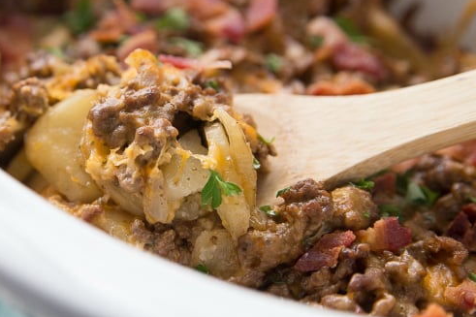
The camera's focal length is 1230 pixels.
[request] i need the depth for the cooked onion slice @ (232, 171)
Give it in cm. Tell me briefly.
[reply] In camera coordinates, the cooked onion slice @ (232, 171) has a depth of 39 cm.
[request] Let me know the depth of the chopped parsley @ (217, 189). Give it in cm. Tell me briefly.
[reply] In this image, the depth of the chopped parsley @ (217, 189) is roughly 38 cm.
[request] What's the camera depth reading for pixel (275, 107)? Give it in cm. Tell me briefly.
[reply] Pixel (275, 107) is at a depth of 44 cm.
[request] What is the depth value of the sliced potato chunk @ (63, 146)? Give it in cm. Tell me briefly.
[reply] From where the picture was taken, the sliced potato chunk @ (63, 146) is about 41 cm away.
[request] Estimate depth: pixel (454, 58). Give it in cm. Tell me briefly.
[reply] The camera is separated from pixel (454, 58) by 55 cm.
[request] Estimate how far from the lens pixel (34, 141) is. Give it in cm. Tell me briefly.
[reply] The depth of pixel (34, 141) is 42 cm.
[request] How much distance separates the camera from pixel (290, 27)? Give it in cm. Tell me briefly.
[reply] Seen from the camera, pixel (290, 27) lies at a depth of 54 cm.
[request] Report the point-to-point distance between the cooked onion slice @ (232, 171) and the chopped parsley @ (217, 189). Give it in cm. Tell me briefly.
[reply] The Euclidean distance from the cooked onion slice @ (232, 171) to the chopped parsley @ (217, 189) measures 1 cm.
